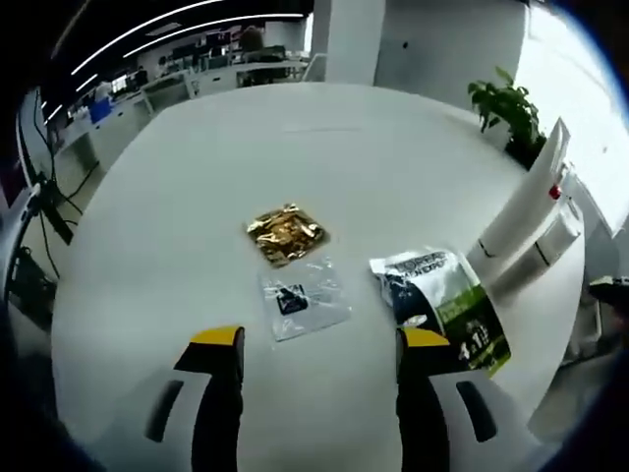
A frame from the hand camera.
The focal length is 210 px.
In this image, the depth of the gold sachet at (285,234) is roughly 20.4 centimeters.
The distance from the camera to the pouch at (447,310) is 15.5 centimeters.
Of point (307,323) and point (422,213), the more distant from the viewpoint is point (422,213).
